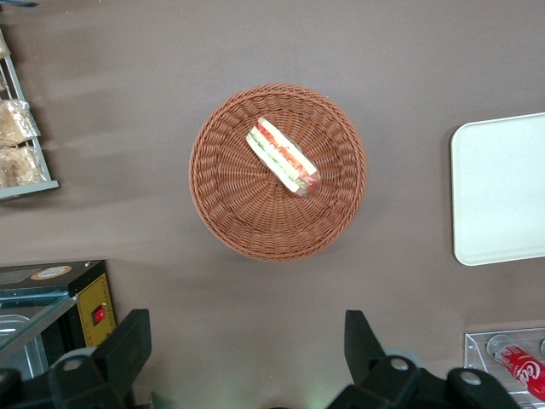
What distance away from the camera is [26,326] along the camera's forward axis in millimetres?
455

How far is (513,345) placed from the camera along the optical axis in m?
0.652

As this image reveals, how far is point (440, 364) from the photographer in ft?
2.215

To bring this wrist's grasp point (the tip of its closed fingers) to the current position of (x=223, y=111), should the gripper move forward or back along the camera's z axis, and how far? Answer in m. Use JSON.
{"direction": "forward", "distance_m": 0.359}

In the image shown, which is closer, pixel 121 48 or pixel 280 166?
pixel 280 166

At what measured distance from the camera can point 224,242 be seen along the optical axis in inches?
22.37

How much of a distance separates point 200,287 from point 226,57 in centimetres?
42.5

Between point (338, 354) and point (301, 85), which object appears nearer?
point (301, 85)

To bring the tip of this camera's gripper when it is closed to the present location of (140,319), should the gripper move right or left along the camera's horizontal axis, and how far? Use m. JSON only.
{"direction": "left", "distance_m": 0.044}

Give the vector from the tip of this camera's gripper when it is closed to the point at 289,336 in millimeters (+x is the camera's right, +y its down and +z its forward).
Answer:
(43, 206, 502)

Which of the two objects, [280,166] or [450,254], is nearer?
[280,166]

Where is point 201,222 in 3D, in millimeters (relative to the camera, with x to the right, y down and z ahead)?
(-138, 26, 619)

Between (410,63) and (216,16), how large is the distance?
0.338 metres

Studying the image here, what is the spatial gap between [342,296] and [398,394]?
57.9 centimetres

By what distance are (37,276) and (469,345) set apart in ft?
2.730

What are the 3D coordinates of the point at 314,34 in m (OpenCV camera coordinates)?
(0.067, -0.294, 0.553)

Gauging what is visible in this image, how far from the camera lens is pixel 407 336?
2.178 feet

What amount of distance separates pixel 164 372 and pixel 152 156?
0.445 m

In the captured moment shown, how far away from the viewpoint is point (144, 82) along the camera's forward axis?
57.0 cm

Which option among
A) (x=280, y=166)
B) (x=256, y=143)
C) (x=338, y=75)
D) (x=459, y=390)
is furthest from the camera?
(x=338, y=75)

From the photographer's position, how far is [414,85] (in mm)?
568

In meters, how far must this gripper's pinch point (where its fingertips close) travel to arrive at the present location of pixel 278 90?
0.425

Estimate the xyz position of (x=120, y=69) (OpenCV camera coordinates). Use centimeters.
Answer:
(-26.6, -24.1, 56.6)

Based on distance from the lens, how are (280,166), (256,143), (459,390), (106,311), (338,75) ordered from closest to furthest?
(459,390) < (280,166) < (256,143) < (338,75) < (106,311)

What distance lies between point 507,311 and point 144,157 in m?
0.759

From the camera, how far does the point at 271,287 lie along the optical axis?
0.644m

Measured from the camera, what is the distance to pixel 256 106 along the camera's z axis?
0.549 m
